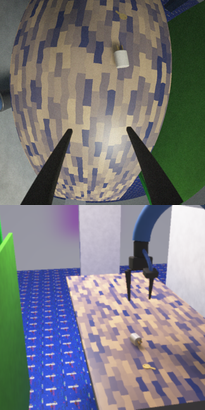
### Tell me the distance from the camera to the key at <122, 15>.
19.2 cm.

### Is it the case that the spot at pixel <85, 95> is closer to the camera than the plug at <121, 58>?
No.

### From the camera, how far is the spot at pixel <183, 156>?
35.6 cm.

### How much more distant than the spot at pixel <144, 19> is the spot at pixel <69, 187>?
16.0 cm.

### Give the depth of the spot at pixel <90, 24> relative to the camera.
19.7 cm.

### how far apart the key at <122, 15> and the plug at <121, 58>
16.5 cm.

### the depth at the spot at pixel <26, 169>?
36.6 cm.

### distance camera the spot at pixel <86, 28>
19.9 cm.

